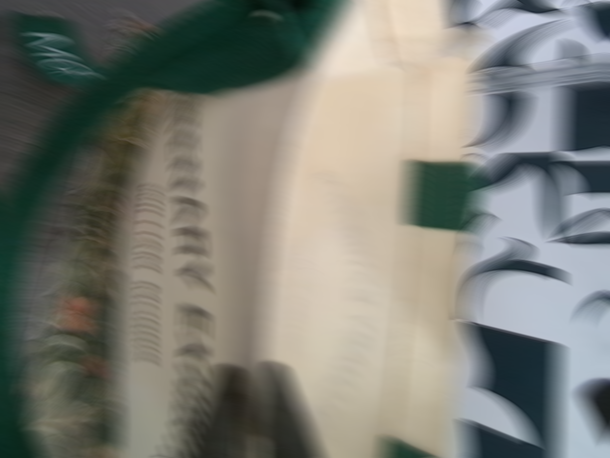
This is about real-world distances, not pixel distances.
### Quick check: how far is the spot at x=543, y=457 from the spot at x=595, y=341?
About 7.9 inches, straight-line.

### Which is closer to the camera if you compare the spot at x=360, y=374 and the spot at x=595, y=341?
Should be the spot at x=360, y=374.

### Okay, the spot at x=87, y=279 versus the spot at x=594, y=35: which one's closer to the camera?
The spot at x=87, y=279 is closer.

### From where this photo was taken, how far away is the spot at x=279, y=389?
About 3.4 inches.

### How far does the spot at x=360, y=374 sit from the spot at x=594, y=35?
29.3 inches

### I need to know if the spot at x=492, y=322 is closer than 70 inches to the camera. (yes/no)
yes

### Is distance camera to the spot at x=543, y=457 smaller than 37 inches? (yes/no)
yes

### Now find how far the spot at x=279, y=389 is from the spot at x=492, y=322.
Estimated: 29.5 inches.

